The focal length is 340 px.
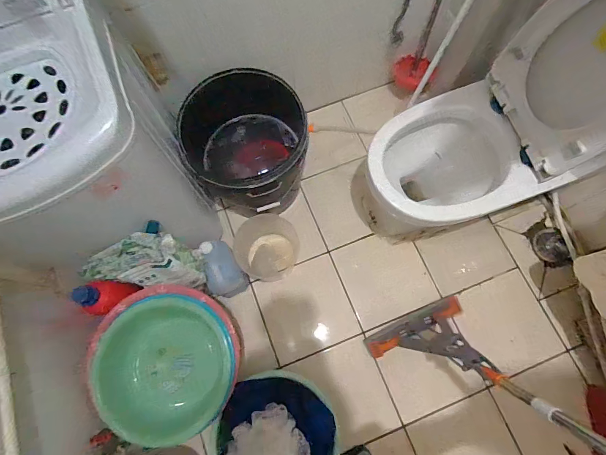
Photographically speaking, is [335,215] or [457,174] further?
[335,215]

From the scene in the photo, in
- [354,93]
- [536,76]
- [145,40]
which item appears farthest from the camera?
[354,93]

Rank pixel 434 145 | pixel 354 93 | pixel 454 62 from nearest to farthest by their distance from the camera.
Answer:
pixel 434 145
pixel 454 62
pixel 354 93

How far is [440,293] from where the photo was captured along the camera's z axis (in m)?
1.229

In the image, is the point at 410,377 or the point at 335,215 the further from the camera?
the point at 335,215

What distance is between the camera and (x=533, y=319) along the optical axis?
1.215 meters

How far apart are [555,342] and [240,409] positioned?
1.085 metres

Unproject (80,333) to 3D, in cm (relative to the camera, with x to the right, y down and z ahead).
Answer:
(-69.4, 33.0, 105.8)

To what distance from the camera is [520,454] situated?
42.52 inches

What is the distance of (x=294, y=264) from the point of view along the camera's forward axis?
48.72 inches

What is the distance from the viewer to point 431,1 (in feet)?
3.601

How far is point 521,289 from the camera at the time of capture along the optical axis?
124.0cm

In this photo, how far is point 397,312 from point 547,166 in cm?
66.4

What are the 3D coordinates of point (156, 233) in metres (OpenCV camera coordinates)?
(-0.348, 0.015, 0.805)

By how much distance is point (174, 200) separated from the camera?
0.818 meters

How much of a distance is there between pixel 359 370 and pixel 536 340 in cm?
63.9

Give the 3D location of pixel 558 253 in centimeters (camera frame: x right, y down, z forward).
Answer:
(93.8, 9.7, 124.2)

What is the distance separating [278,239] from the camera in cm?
123.3

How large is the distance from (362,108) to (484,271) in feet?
2.639

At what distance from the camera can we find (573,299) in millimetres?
1191

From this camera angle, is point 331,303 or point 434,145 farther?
point 331,303

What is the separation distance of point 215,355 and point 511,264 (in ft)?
3.570

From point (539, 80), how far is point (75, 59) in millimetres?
1005
